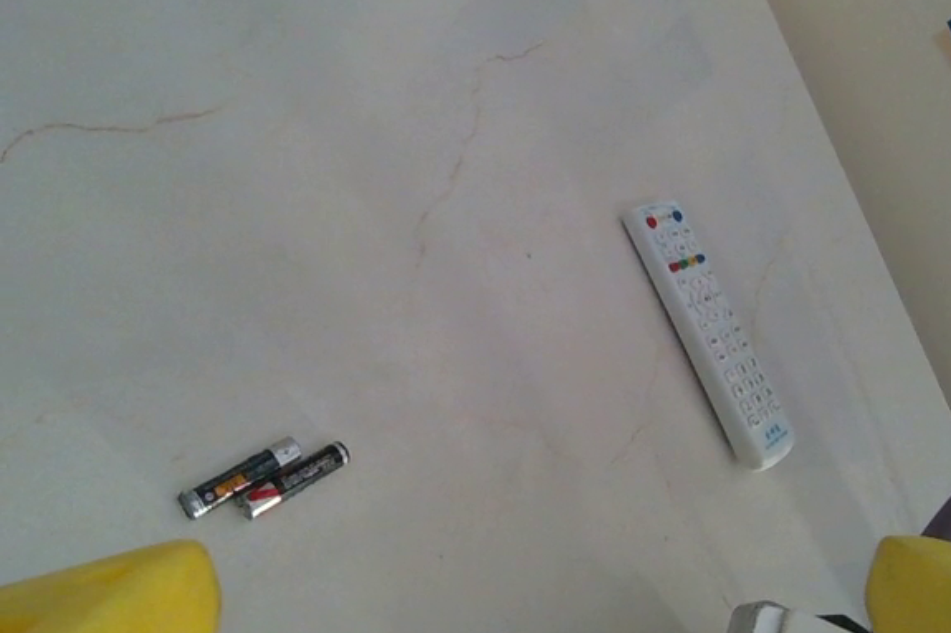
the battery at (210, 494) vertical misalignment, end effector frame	Down by 7.4 cm.
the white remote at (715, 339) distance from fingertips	33.4 cm.
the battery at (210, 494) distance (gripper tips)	16.8 cm.
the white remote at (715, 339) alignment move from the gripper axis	Right by 11.2 cm, down by 11.0 cm.
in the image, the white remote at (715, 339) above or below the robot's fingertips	Above.
